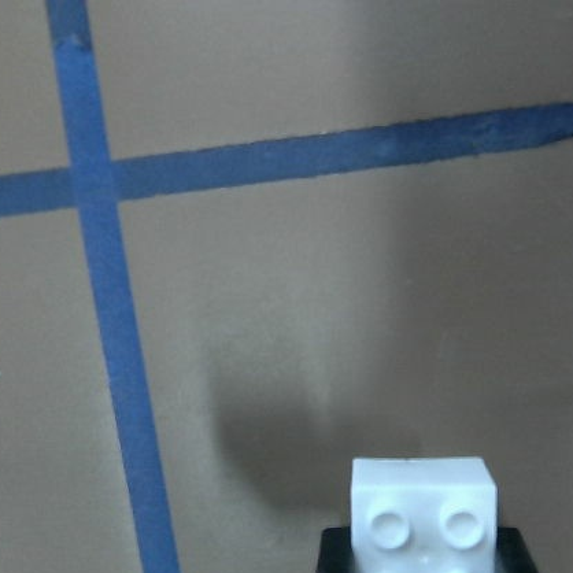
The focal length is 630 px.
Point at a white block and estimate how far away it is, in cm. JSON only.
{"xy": [424, 513], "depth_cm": 14.3}
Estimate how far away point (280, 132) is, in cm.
15.8
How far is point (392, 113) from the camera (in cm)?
15.8
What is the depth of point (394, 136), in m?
0.16
